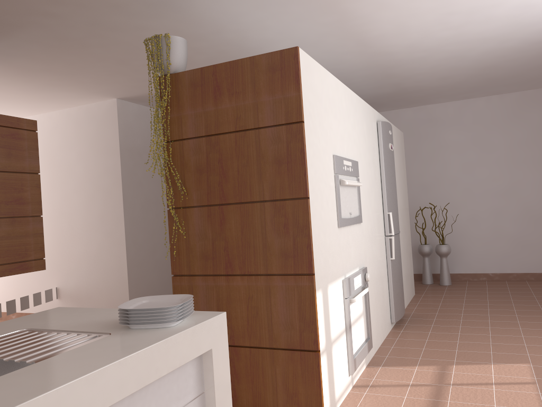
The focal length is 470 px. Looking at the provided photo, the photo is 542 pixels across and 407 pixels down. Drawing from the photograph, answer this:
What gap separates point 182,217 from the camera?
2.78 metres

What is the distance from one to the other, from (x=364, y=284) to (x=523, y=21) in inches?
95.8

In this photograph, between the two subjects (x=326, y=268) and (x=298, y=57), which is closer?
(x=298, y=57)

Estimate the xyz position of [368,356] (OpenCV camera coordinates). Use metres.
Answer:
(0.70, 1.11, 3.39)

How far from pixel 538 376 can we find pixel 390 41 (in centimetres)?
272

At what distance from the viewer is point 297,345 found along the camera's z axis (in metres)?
2.49

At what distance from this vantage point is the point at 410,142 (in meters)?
6.79

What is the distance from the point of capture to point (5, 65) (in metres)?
3.90

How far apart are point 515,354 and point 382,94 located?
349cm

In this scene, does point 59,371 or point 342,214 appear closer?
point 59,371

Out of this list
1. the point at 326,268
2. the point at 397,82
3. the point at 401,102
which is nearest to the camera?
the point at 326,268

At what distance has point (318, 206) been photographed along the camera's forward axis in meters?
2.60

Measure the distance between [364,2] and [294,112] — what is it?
1.21 meters

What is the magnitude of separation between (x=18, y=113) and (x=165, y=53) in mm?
3641

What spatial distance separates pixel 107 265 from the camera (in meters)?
5.25

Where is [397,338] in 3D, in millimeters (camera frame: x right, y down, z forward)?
(1068, 1139, 3953)

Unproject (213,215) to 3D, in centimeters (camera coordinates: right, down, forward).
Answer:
(-33, 7, 269)

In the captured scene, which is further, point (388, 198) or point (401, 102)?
point (401, 102)

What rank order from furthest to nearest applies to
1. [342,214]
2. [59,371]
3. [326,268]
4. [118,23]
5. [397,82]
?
[397,82], [118,23], [342,214], [326,268], [59,371]

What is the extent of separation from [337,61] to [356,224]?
5.96 feet

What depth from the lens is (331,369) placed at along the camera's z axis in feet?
8.56

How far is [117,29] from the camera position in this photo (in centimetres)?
332

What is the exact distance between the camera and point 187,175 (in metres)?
2.76
